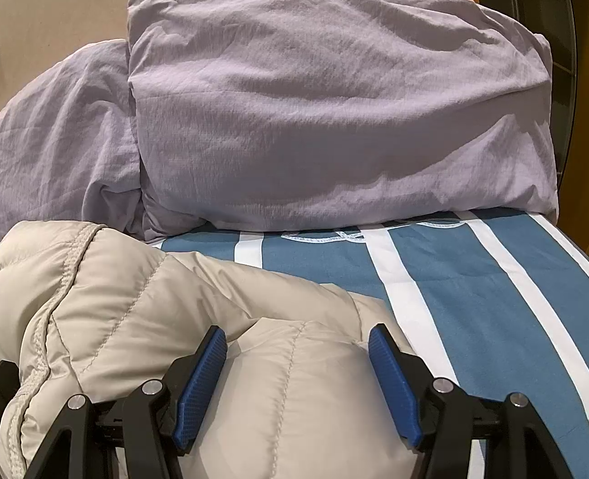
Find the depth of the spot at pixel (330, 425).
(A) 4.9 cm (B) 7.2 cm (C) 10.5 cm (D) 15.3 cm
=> B
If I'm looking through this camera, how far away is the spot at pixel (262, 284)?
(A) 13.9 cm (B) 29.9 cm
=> A
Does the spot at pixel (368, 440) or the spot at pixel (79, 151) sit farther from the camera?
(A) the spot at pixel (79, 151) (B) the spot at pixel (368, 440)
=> A
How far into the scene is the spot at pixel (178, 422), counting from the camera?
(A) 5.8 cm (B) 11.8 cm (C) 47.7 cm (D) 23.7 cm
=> A
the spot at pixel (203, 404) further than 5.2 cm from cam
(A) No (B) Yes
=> B
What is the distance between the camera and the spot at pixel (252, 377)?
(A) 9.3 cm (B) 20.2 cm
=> A
